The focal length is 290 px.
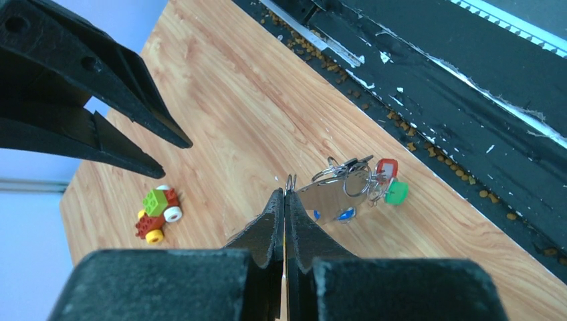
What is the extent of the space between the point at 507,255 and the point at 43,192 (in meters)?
1.015

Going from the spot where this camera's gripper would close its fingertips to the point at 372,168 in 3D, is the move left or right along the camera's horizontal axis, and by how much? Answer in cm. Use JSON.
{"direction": "right", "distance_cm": 9.4}

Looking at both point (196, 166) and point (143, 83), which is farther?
point (196, 166)

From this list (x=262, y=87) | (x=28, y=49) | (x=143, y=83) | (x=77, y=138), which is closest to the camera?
(x=28, y=49)

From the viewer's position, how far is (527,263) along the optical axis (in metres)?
0.237

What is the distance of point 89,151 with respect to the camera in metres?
0.175

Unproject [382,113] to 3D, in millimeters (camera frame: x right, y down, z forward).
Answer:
(107, -57, 330)

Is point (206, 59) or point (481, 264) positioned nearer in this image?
point (481, 264)

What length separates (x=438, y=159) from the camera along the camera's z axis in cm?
28.9

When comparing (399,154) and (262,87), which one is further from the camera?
(262,87)

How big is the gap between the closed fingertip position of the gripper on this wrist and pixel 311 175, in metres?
0.212

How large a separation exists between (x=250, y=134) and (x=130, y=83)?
0.238m

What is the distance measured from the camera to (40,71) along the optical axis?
6.37 inches

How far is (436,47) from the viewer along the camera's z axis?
29.3cm

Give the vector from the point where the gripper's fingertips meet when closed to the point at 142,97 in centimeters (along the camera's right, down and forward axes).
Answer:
(-9.7, -6.1, 4.3)

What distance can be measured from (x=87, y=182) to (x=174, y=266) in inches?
32.40

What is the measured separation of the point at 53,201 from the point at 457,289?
101.1 cm

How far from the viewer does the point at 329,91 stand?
36.1cm

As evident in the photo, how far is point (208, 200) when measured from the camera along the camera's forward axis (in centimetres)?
45.7

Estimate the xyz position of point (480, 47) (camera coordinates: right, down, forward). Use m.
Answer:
(0.182, -0.109, 0.271)

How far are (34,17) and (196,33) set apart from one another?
1.468 ft

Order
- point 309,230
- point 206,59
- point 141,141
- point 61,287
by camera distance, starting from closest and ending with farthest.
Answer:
point 309,230
point 206,59
point 141,141
point 61,287

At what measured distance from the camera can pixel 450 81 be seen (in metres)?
0.285

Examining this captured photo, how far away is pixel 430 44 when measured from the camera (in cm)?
29.6

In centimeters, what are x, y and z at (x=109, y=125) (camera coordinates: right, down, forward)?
(-13.4, -2.8, 21.5)

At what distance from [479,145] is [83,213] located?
812 millimetres

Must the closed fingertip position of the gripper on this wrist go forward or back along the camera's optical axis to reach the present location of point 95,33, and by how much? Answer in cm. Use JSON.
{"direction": "forward", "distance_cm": 2.3}
